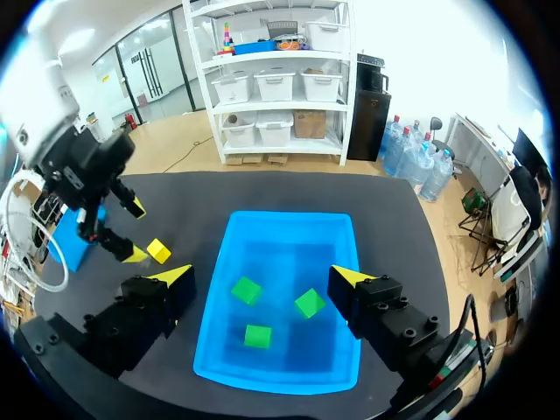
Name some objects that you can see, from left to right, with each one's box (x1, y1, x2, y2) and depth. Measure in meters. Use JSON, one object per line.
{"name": "yellow cube", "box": [147, 238, 172, 264], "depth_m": 0.281}
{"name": "blue plastic tray", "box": [193, 212, 360, 395], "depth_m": 0.283}
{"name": "white metal shelf", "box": [200, 50, 350, 69], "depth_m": 0.990}
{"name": "white plastic storage box", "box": [212, 71, 253, 105], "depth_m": 1.187}
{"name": "white plastic storage box", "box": [222, 112, 256, 148], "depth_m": 1.410}
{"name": "white metal shelf", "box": [223, 130, 342, 155], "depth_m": 1.480}
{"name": "green cube", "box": [231, 276, 262, 306], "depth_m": 0.223}
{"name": "green cube", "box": [244, 325, 272, 348], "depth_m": 0.179}
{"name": "white plastic storage box", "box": [255, 67, 296, 102], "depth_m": 1.123}
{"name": "white plastic storage box", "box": [256, 111, 294, 147], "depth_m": 1.379}
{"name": "green cube", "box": [295, 288, 326, 318], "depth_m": 0.201}
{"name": "white plastic storage box", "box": [301, 72, 343, 102], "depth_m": 1.087}
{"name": "large plastic water bottle", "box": [378, 115, 402, 158], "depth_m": 1.194}
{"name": "large plastic water bottle", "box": [383, 127, 410, 177], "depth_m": 1.166}
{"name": "large plastic water bottle", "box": [400, 142, 434, 194], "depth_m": 0.947}

